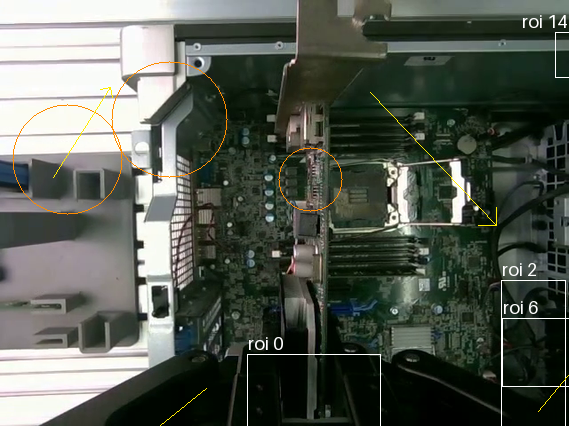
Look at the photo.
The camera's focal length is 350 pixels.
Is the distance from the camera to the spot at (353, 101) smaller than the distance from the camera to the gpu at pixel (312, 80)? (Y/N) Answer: N
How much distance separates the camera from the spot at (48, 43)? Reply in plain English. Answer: Estimated at 377 millimetres.
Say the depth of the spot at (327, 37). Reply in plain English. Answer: That's 91 millimetres.
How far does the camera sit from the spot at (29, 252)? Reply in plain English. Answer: The spot at (29, 252) sits about 373 millimetres away.
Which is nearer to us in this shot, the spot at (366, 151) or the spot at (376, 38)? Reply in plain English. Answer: Looks like the spot at (376, 38).
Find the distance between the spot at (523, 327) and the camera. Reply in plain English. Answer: The spot at (523, 327) sits about 349 millimetres away.
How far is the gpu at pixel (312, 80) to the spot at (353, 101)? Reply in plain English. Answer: About 255 millimetres.
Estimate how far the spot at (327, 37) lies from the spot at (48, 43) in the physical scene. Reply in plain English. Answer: Approximately 417 millimetres.
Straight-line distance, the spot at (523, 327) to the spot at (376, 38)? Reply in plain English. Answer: Best guess: 319 millimetres.
